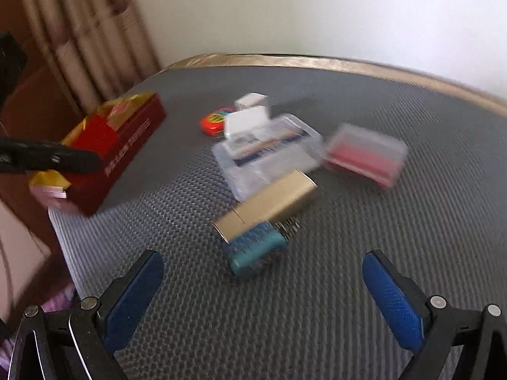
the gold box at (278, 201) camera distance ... 204 mm
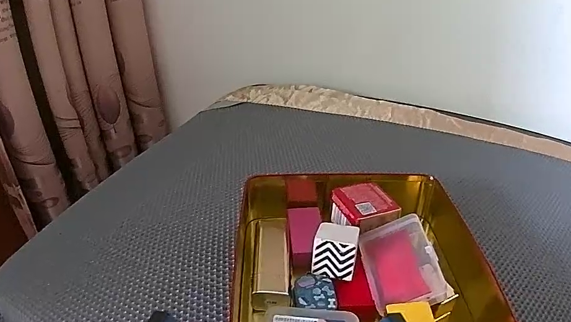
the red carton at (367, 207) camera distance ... 302 mm
